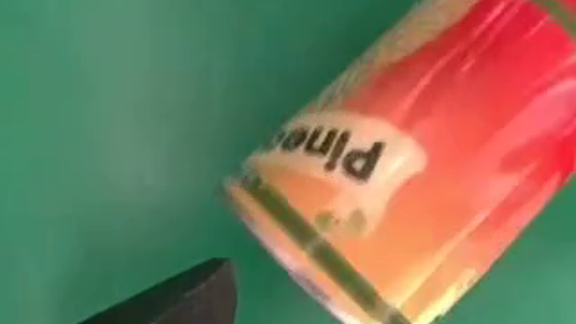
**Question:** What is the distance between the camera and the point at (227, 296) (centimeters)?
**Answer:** 10.6

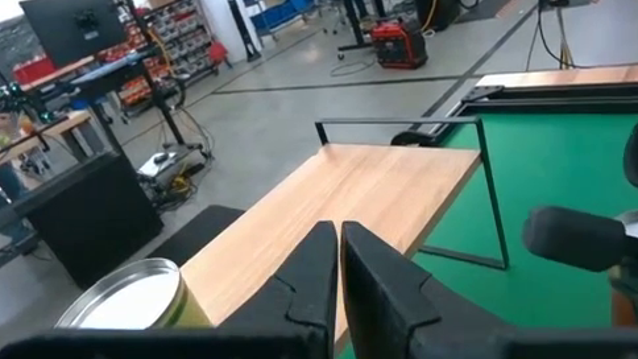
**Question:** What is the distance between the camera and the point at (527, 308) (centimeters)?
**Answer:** 42.2

